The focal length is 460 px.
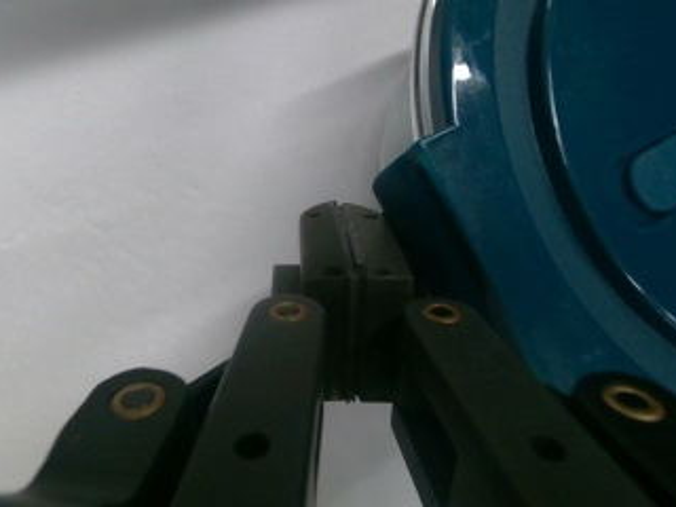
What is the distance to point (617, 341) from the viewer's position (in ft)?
0.244

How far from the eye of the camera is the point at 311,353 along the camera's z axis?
64 mm

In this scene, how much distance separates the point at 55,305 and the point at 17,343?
0.040 feet

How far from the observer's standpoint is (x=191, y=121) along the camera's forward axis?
0.132m

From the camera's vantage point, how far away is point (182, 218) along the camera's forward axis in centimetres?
12.6

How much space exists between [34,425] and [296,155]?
10.1cm

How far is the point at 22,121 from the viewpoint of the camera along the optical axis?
4.63 inches

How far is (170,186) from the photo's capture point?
12.7 centimetres

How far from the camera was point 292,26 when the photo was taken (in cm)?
14.9

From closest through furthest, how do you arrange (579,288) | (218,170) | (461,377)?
(461,377) → (579,288) → (218,170)

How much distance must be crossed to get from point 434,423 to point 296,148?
0.096 m

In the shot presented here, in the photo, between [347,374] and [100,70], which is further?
[100,70]

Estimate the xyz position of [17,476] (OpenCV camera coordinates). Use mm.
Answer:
(-76, 53, 103)

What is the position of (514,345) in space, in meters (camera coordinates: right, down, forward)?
(0.027, 0.014, 0.072)

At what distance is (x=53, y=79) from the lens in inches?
4.80

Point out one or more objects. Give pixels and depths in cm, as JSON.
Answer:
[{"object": "container lid", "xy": [624, 212], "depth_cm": 8.6}]

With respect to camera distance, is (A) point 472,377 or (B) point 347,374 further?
(B) point 347,374

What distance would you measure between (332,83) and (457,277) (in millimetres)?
96
